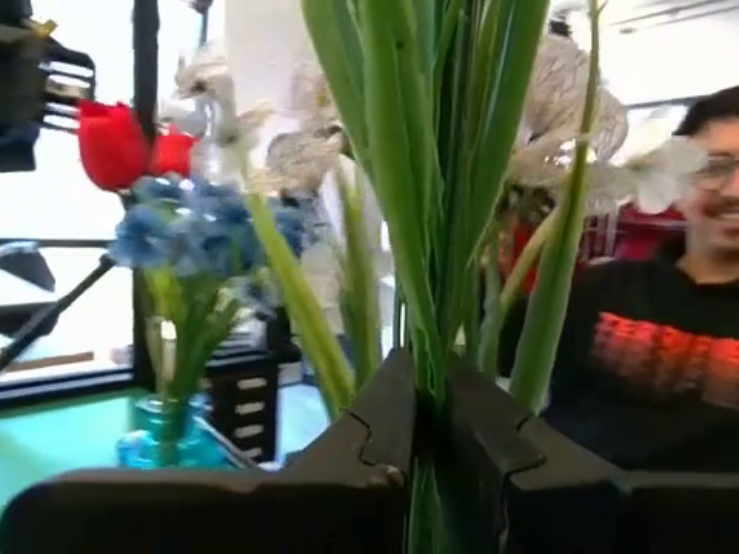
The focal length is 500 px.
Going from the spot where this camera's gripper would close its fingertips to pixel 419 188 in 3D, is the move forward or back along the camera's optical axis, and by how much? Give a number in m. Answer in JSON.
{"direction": "back", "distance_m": 0.023}

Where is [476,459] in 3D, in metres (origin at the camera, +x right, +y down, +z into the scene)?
(0.015, 0.025, 0.069)

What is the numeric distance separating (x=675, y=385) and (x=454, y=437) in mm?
772

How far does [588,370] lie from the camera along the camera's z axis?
2.595 ft

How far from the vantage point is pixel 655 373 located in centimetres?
72.4

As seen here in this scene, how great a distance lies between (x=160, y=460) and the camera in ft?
1.23

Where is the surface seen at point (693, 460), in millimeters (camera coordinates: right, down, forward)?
(449, 255, 671)

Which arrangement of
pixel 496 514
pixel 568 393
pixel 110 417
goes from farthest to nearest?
1. pixel 568 393
2. pixel 110 417
3. pixel 496 514

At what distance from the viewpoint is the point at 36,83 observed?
1.088 feet

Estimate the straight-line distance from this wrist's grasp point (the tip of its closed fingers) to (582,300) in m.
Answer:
0.81

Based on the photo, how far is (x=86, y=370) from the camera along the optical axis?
791mm

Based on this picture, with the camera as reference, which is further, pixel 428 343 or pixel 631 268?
pixel 631 268

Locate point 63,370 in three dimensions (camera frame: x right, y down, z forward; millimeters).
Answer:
(-469, 143, 769)

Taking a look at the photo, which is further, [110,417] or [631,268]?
[631,268]

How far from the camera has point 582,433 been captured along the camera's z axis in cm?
77.2

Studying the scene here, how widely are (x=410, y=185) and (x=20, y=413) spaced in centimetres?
77.2

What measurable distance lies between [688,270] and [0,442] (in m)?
0.97

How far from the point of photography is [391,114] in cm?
8.1

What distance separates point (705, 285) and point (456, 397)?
0.82 meters

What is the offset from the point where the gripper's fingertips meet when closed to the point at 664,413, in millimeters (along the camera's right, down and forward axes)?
(416, 178, 597)

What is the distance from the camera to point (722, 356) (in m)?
0.68

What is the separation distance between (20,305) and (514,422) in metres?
1.22

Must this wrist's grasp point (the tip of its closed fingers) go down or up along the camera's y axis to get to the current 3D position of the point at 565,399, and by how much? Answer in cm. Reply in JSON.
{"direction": "down", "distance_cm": 18.2}

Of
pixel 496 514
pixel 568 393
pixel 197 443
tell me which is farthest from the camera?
pixel 568 393

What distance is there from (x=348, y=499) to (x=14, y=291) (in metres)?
1.36

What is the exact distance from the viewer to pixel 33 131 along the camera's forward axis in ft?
1.11

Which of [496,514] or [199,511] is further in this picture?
[496,514]
